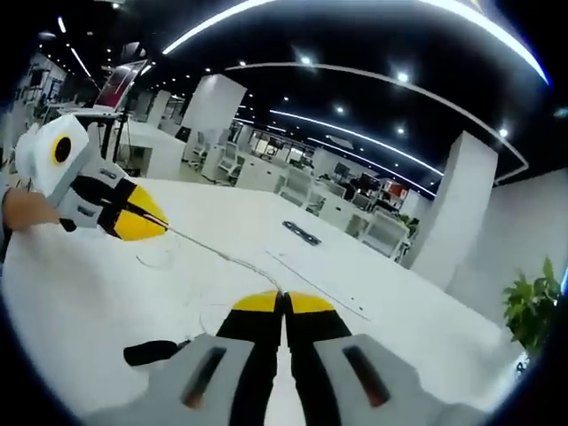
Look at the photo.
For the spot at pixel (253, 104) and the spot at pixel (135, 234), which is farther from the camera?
the spot at pixel (253, 104)

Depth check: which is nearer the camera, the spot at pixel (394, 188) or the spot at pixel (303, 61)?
the spot at pixel (303, 61)

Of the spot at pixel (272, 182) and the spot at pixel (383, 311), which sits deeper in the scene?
the spot at pixel (272, 182)

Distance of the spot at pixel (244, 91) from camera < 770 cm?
yes

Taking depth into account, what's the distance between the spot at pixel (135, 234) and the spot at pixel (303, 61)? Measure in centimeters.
349 cm

